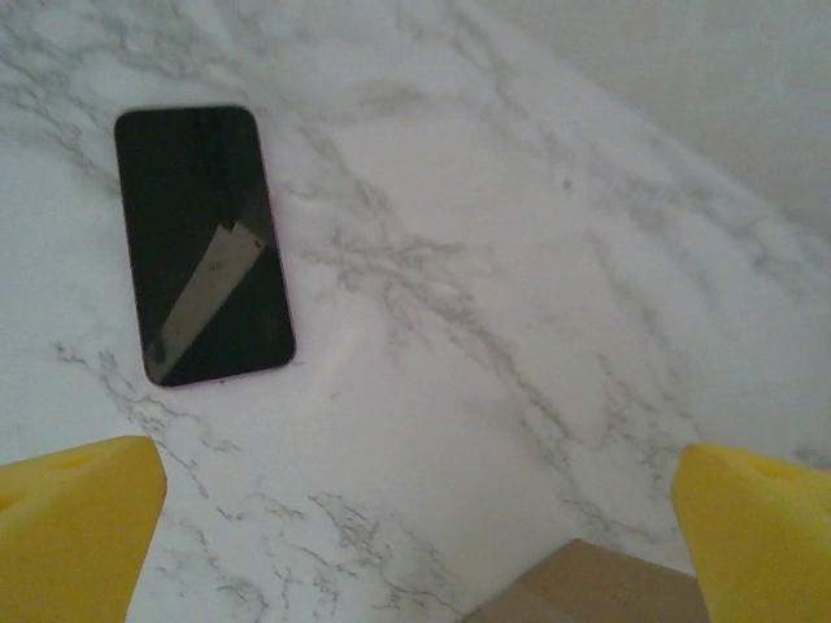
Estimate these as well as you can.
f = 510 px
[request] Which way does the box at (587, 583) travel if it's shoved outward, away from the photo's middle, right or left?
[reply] Right.
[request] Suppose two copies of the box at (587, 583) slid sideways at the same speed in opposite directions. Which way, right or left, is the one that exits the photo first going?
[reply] Right.
